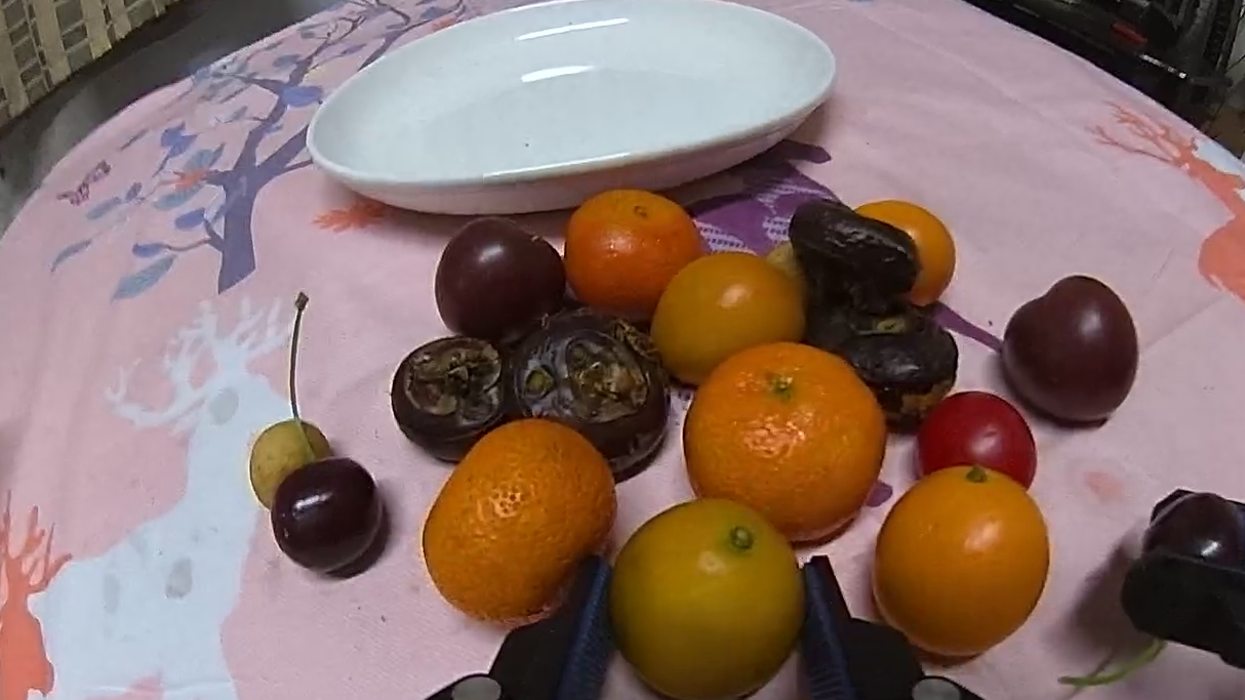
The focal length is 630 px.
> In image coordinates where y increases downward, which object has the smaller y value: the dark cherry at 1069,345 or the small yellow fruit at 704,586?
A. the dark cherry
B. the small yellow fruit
A
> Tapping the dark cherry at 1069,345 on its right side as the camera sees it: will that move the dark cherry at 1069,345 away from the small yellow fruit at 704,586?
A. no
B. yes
A
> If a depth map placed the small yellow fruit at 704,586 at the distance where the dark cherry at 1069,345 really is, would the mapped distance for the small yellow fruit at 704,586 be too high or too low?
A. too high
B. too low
A
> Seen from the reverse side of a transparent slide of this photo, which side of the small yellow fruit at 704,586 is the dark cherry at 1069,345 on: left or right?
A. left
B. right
A
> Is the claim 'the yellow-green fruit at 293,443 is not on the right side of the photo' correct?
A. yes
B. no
A
